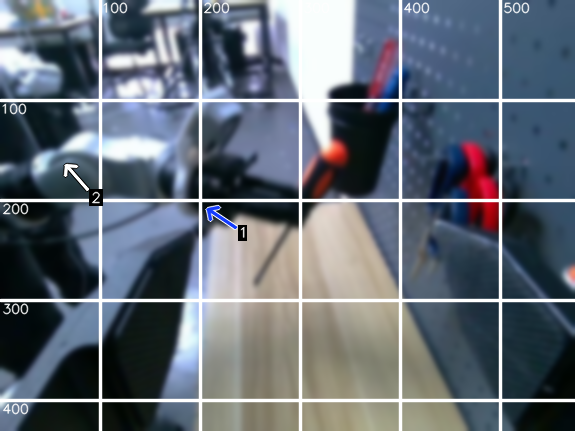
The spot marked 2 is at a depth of 33.3 cm.
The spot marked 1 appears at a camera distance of 32.9 cm.
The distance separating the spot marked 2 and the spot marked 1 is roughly 14.4 cm.
